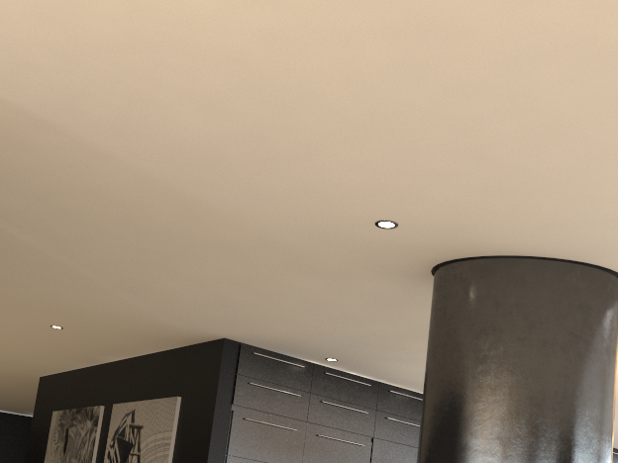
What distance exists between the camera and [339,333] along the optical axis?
601cm

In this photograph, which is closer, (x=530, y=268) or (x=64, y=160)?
(x=64, y=160)

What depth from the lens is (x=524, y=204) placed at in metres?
3.68

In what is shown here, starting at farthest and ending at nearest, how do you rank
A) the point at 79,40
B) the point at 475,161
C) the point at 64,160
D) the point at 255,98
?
the point at 64,160
the point at 475,161
the point at 255,98
the point at 79,40

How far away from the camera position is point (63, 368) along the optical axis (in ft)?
28.3

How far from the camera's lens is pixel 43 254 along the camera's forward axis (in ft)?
16.5

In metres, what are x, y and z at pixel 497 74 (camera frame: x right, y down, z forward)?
(0.56, -0.46, 2.81)

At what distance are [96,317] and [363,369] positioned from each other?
2.17m

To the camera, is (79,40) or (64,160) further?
(64,160)

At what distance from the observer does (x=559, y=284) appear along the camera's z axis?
4179 millimetres

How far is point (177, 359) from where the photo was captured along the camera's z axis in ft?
22.9

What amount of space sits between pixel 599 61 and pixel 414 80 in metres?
0.54

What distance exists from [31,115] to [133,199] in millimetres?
797

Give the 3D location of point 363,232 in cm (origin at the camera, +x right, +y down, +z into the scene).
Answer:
(25, 1, 416)

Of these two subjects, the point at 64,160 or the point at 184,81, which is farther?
the point at 64,160

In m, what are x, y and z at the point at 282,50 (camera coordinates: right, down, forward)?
(-0.08, -0.54, 2.79)

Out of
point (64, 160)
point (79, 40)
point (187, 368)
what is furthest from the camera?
point (187, 368)

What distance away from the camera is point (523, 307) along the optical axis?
4.15 meters

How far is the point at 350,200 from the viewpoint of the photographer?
150 inches

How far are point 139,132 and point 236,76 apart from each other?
62 cm

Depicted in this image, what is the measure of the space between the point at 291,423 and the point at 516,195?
11.9ft

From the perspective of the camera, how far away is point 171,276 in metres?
5.16

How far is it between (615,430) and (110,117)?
659 centimetres
